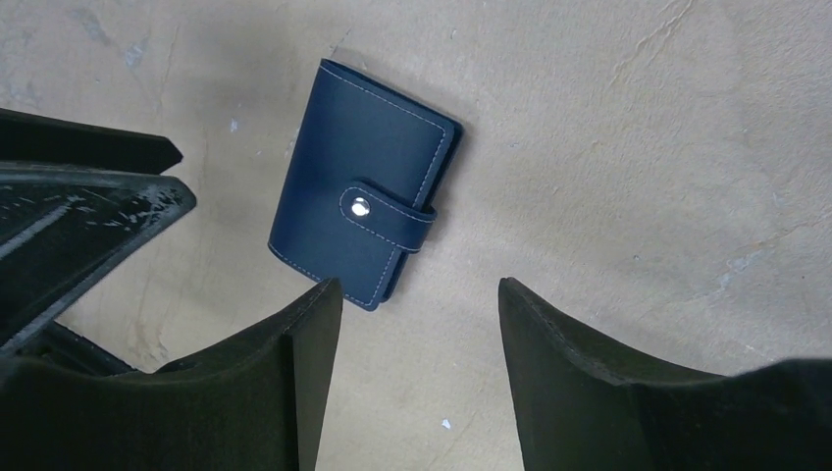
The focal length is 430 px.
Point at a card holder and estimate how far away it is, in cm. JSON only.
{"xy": [377, 142], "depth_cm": 19.4}
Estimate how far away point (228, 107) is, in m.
0.243
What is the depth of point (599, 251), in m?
0.186
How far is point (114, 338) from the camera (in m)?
0.354
